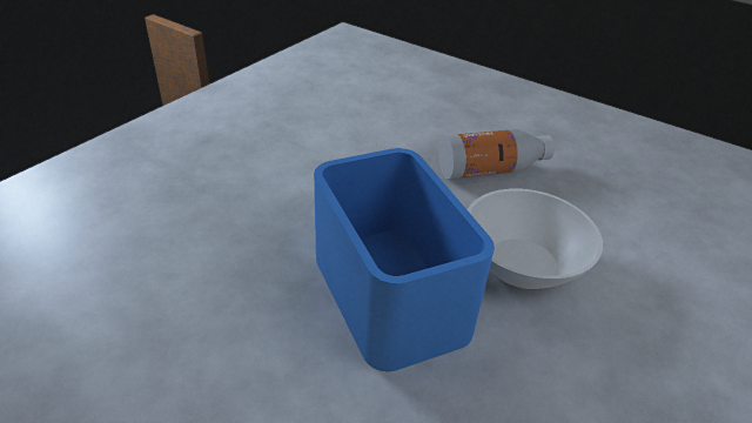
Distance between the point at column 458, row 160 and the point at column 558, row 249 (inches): 6.0
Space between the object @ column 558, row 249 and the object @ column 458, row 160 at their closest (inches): 2.9
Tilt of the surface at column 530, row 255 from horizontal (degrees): 0
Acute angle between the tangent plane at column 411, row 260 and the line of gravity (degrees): 90
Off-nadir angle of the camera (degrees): 51
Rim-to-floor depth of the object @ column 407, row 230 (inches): 3.9
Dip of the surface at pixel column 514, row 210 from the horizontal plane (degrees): 57
